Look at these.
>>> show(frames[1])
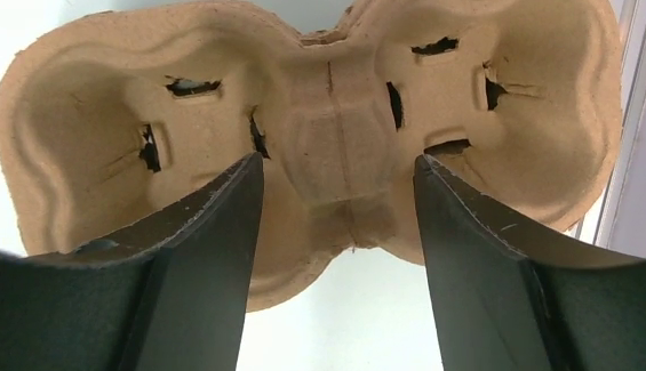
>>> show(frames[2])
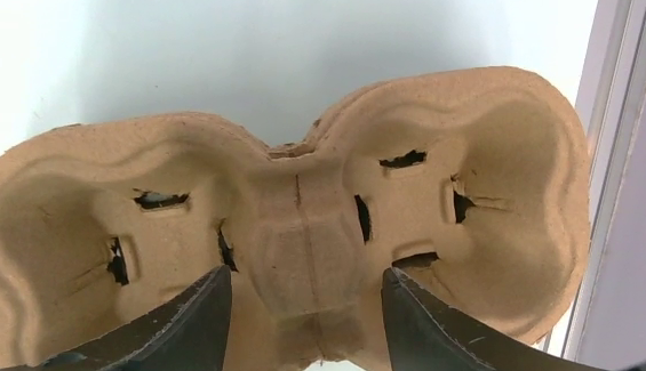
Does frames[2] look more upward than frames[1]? yes
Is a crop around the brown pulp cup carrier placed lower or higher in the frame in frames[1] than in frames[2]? higher
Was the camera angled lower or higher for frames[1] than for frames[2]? lower
